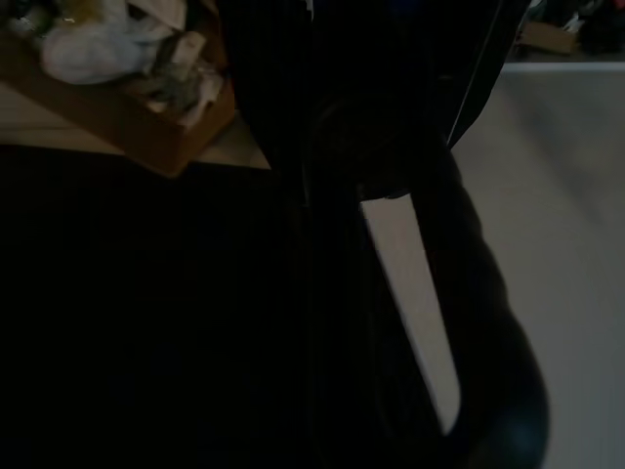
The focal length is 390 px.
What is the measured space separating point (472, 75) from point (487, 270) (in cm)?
3.3

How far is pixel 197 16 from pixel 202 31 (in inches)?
1.02

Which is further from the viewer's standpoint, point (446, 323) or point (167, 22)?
point (167, 22)

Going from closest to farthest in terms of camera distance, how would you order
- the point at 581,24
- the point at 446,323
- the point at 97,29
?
the point at 446,323 < the point at 97,29 < the point at 581,24

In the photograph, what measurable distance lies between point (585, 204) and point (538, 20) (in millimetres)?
344

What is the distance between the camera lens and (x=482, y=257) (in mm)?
53

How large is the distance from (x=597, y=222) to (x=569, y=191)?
0.049 m

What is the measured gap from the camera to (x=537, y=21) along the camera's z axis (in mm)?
615

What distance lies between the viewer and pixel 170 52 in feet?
1.841

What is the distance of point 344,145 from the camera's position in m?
0.065

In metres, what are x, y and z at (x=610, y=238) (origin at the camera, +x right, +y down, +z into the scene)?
(0.336, -0.004, 0.440)

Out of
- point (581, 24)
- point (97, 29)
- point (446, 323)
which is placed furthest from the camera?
point (581, 24)

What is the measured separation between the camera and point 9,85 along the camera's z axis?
441 millimetres

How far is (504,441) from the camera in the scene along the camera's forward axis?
0.142 feet

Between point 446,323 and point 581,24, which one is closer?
point 446,323

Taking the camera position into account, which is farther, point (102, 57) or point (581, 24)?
point (581, 24)

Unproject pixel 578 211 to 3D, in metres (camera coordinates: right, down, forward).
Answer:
(0.314, -0.037, 0.461)

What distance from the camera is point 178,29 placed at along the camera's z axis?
1.717ft

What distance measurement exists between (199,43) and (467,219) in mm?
616

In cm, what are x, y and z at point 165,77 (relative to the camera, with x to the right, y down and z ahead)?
(-22.3, -24.7, 57.7)

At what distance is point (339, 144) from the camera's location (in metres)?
0.065

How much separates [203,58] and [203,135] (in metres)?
0.115

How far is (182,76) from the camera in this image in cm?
58.5
